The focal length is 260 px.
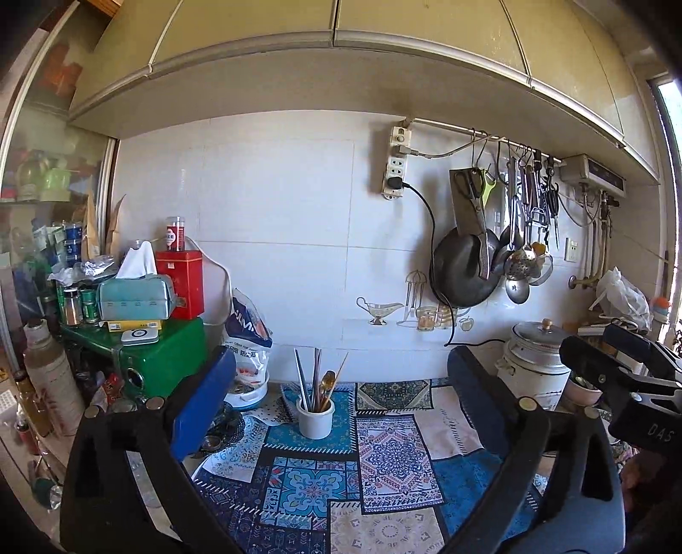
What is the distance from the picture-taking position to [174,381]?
0.504 metres

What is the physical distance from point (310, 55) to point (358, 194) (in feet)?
1.261

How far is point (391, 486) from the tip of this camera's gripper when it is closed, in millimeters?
515

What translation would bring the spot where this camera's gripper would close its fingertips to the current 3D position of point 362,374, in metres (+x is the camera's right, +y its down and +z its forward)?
(0.066, 0.270, 0.630)

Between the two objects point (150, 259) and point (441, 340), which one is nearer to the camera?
point (150, 259)

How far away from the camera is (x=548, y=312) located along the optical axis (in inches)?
29.04

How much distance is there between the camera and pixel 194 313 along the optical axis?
654mm

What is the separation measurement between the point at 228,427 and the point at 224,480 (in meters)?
0.141

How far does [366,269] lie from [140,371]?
61.8 cm

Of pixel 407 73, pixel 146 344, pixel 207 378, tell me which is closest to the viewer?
pixel 207 378

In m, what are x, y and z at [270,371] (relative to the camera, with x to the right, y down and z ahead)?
(-0.223, 0.301, 0.759)

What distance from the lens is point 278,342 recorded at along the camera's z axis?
0.742 metres

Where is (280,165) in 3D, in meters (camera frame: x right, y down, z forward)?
(-0.168, -0.298, 0.660)

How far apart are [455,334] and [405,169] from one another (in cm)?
50.7

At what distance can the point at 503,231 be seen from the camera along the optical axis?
2.082 feet

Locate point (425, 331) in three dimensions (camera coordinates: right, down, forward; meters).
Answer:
(0.249, 0.168, 0.740)

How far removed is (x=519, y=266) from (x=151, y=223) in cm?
113.9

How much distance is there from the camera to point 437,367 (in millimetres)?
760

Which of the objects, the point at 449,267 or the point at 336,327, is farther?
the point at 336,327

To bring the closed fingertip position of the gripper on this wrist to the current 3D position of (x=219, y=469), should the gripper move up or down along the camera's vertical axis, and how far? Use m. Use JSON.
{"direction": "down", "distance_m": 0.391}

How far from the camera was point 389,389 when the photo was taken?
2.456ft

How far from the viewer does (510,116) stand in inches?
18.66

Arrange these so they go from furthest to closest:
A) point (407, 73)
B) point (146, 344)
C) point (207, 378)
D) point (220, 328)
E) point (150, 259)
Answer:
point (220, 328) > point (150, 259) > point (146, 344) > point (407, 73) > point (207, 378)

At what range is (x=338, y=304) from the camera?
28.52 inches

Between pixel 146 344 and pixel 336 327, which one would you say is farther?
pixel 336 327

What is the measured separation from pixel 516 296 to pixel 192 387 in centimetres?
80.3

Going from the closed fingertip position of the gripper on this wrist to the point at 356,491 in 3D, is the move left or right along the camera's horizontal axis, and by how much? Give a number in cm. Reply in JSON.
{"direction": "right", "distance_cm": 3.0}
